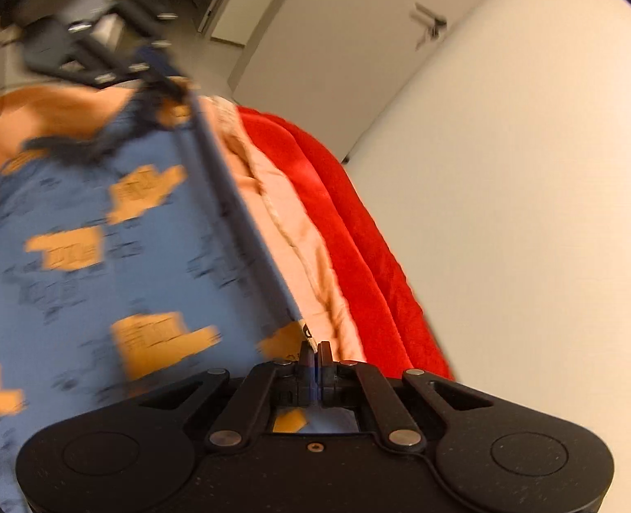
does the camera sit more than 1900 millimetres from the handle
No.

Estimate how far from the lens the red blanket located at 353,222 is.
About 396 millimetres.

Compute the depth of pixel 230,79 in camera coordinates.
About 1722 millimetres.

